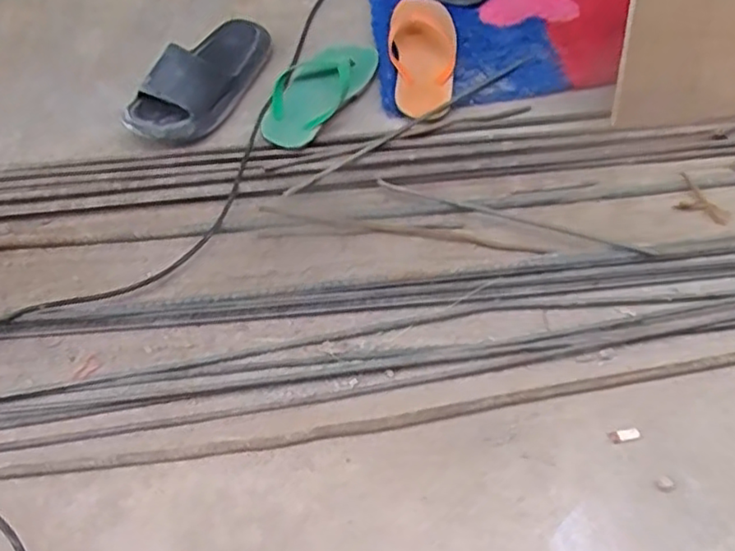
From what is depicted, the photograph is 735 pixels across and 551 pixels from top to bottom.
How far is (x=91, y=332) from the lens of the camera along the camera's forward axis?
70.2 cm

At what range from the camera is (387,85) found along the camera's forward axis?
0.972m

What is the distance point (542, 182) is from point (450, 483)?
446 millimetres

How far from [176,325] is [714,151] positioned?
76.3cm

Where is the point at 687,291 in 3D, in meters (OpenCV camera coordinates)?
(0.366, 0.018, 0.742)

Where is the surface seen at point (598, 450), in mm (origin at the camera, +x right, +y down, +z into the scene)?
(224, 169, 629)

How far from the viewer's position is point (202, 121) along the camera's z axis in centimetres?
91.2

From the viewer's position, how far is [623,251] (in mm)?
788

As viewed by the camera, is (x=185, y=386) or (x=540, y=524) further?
(x=185, y=386)

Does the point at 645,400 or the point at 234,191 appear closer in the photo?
the point at 645,400

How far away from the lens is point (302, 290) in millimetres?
729

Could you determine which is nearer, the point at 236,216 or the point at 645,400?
the point at 645,400

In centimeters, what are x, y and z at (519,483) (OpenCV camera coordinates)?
(14.2, 19.4, 60.7)

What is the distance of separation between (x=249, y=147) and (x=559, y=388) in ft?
1.666

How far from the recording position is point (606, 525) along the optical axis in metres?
0.582

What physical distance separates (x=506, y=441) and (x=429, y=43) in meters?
0.649

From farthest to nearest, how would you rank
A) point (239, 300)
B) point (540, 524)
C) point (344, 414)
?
point (239, 300), point (344, 414), point (540, 524)

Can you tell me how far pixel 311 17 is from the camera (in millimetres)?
1068

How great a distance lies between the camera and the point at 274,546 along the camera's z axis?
22.25 inches

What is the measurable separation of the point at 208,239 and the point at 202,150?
17.3 centimetres

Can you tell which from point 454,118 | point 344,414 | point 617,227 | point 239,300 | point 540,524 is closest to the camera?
point 540,524

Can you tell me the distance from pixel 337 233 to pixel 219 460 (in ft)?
1.040

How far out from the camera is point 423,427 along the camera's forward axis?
64.0cm
